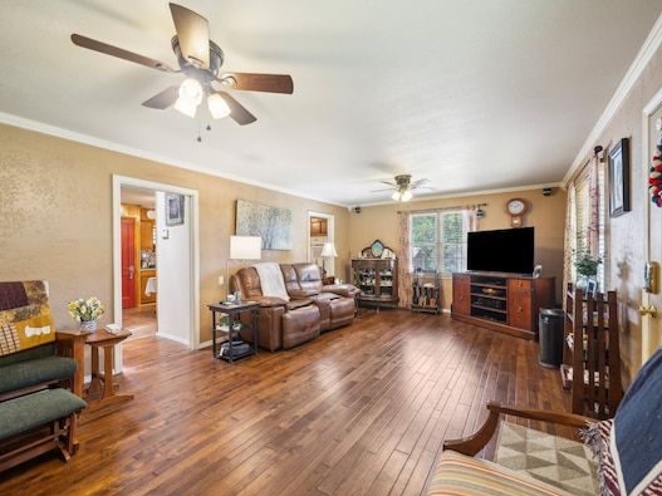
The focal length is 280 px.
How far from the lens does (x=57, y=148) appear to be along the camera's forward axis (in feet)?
9.64

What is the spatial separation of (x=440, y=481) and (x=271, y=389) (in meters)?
2.04

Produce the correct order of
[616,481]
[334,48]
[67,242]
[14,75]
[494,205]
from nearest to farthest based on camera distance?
1. [616,481]
2. [334,48]
3. [14,75]
4. [67,242]
5. [494,205]

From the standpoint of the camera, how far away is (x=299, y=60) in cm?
185

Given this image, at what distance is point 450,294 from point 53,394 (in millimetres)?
6055

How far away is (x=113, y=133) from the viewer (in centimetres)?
305

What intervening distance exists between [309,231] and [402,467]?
4974 mm

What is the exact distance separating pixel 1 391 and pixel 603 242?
16.4 feet

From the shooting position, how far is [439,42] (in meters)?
1.65

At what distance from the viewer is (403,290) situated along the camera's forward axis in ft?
21.3

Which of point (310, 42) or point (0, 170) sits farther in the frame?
point (0, 170)

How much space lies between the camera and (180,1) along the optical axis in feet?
4.75

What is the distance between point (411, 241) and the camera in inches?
256

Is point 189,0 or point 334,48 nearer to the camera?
point 189,0

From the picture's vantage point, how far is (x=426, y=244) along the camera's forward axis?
20.8 ft

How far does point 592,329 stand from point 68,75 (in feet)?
13.8

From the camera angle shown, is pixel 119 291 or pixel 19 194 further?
pixel 119 291

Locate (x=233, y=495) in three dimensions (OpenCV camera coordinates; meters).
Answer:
(-0.53, 1.37, 1.54)

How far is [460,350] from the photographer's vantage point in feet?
12.3

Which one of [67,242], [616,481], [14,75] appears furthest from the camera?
[67,242]

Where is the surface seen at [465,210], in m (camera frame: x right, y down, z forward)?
(2.83, -0.78, 5.80)

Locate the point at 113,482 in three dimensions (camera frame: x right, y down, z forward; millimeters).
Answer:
(-1259, 1371, 1660)

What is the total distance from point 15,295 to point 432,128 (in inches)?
155
